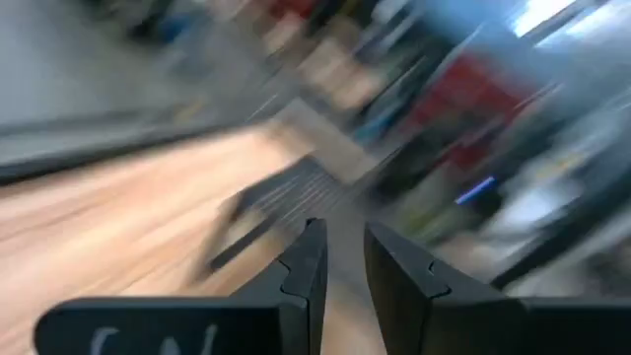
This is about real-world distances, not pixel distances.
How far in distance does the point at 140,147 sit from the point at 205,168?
110 mm

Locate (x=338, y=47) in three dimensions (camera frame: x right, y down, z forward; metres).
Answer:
(0.210, -1.363, 3.262)

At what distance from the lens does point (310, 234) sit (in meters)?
0.091

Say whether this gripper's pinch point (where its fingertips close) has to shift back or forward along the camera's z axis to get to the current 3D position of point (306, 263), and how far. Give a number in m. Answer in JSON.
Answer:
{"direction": "back", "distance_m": 0.038}

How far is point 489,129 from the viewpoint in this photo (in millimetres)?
2778

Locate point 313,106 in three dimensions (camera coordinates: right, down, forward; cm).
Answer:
(-5.1, -73.9, 319.7)

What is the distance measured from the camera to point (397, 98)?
3.029 m

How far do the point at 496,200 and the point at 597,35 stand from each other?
166.4 centimetres

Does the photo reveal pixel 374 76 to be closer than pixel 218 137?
No

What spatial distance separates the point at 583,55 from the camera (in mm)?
2618

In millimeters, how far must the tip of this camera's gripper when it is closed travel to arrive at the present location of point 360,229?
330

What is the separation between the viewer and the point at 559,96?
265.5 centimetres

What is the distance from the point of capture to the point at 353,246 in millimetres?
394

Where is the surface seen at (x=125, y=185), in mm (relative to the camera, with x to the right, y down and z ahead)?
(-271, 7, 446)

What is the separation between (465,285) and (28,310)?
37.7 centimetres

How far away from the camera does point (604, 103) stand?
2.571 m

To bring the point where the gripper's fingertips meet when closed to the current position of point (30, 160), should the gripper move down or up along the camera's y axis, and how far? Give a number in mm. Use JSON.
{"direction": "up", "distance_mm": 44}

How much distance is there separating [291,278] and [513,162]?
3.178 metres

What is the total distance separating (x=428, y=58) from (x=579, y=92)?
4.123ft

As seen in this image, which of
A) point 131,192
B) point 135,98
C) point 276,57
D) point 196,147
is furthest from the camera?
point 276,57

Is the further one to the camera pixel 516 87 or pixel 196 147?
pixel 516 87

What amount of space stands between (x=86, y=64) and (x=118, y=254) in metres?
2.315

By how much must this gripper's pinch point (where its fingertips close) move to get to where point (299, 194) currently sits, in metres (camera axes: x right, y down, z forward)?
(-0.034, -0.001, 0.302)

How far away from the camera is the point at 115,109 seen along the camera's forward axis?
1915 mm

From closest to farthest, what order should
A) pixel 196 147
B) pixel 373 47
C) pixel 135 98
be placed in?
1. pixel 196 147
2. pixel 135 98
3. pixel 373 47

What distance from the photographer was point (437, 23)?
2.950m

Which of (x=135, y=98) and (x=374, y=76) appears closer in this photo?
(x=135, y=98)
